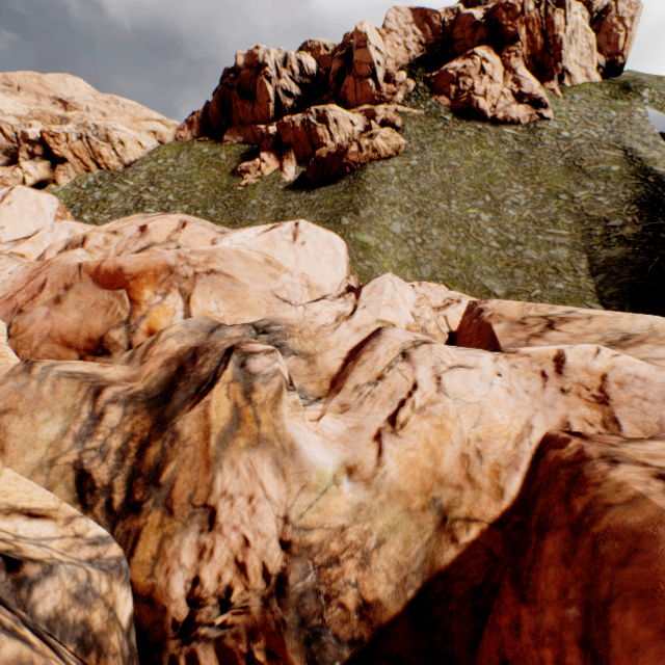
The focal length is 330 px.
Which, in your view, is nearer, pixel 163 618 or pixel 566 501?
pixel 566 501

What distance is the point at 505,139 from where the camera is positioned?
130ft

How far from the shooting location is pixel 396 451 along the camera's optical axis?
21.2 feet

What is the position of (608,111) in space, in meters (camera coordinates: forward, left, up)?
(43.03, -35.70, 28.58)

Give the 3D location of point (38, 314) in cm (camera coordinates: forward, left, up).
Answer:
(902, 796, 49)

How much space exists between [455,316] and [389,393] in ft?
39.8

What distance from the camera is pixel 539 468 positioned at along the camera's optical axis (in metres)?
5.93

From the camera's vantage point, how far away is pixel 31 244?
14.4 metres

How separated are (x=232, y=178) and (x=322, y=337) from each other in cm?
4074

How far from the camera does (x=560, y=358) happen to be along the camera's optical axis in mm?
7727

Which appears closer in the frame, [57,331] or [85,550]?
[85,550]

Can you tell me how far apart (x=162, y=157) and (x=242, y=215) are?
22568mm

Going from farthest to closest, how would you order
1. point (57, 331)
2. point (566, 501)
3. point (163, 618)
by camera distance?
1. point (57, 331)
2. point (163, 618)
3. point (566, 501)

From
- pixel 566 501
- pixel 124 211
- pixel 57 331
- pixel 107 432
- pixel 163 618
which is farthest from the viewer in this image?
pixel 124 211

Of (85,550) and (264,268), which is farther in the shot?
(264,268)

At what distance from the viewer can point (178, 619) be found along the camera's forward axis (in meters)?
5.16

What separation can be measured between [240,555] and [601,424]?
701cm

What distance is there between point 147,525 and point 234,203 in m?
38.3

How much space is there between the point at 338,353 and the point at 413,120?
4349cm

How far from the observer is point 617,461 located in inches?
204

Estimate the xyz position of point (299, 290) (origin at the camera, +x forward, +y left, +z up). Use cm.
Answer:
(1147, 113, 145)

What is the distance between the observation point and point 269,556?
5.40 metres

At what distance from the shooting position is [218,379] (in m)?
6.45
